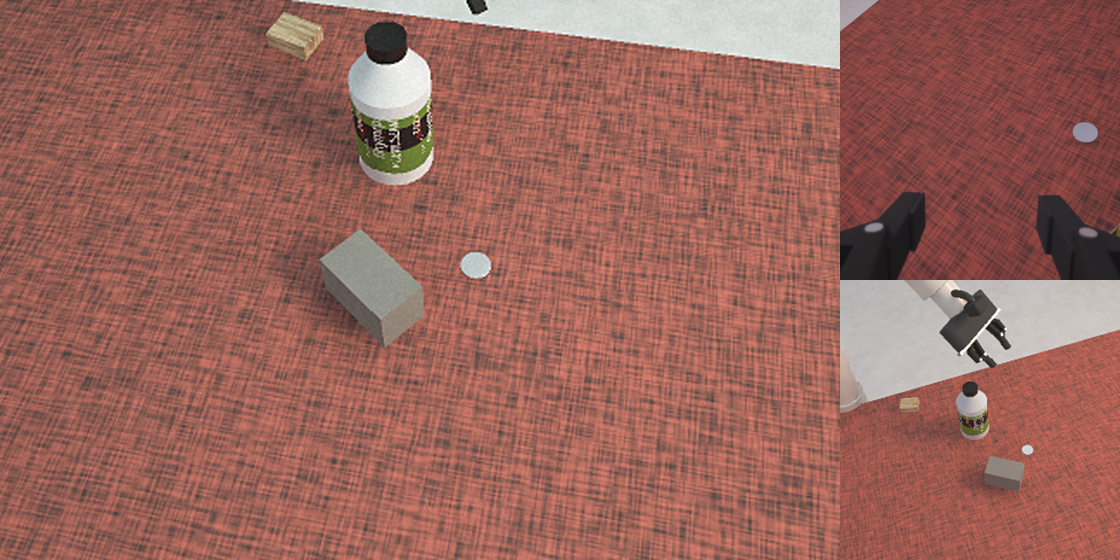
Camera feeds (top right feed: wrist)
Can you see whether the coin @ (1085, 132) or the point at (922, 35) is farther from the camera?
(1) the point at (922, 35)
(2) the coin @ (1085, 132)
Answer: (1)
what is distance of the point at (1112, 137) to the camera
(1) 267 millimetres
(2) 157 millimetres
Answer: (1)
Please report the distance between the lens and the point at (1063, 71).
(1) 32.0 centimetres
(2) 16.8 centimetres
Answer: (1)
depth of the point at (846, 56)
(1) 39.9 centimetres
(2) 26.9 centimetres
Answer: (1)
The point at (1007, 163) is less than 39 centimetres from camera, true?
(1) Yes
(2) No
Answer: (1)
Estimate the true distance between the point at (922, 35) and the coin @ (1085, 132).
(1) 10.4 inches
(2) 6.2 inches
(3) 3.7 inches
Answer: (1)
